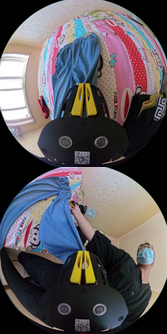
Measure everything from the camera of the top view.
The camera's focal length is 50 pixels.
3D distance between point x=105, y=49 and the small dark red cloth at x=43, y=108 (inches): 35.2
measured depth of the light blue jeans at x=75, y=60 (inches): 10.7
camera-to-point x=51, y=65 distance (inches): 17.1
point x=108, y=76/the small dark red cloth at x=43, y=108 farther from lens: small dark red cloth at x=43, y=108
